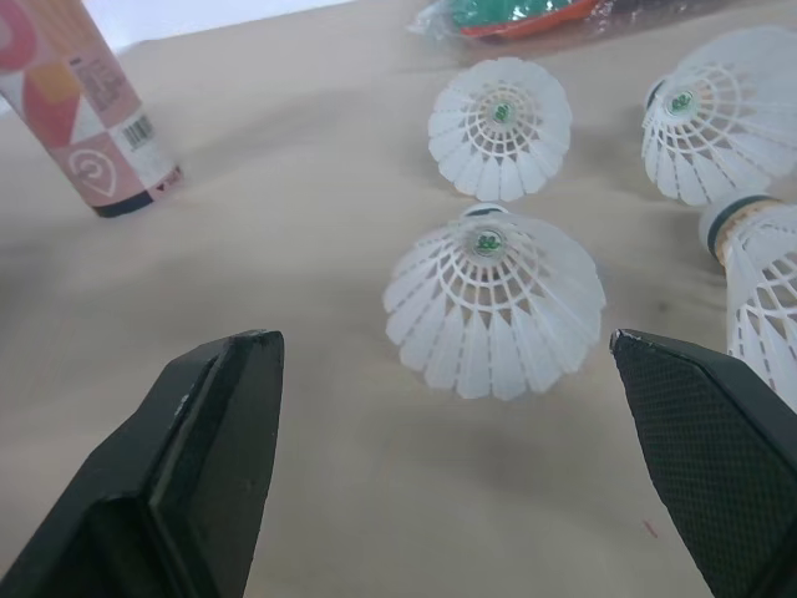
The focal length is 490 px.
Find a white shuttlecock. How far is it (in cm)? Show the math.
Position in the image: (499, 123)
Edge pixels: (453, 181), (550, 76)
Size in pixels = sqrt((550 - 453)^2 + (181 - 76)^2) = 143 px
True size: about 6.5 cm
Depth = focal length * true size / size in pixels = 490 * 6.5 / 143 = 22.3 cm
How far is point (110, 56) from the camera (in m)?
0.29
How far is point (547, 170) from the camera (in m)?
0.23
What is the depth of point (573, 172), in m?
0.22
